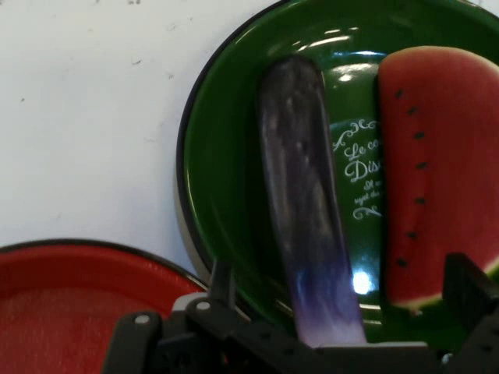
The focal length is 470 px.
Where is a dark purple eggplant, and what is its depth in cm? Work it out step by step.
Location: (301, 194)
Edges: (269, 209), (336, 198)
Span in pixels = √((336 - 269)² + (209 - 198)²) = 68 px
Actual span ≈ 3.2 cm
Depth = focal length × actual span / span in pixels = 470 × 3.2 / 68 = 22.1 cm
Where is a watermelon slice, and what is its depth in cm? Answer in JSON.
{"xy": [441, 171], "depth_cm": 24.7}
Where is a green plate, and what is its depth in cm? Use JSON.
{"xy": [226, 194], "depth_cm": 26.9}
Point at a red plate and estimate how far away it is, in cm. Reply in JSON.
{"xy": [70, 305], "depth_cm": 24.8}
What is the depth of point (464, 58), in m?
0.26
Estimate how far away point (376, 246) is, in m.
0.27
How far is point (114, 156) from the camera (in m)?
0.29
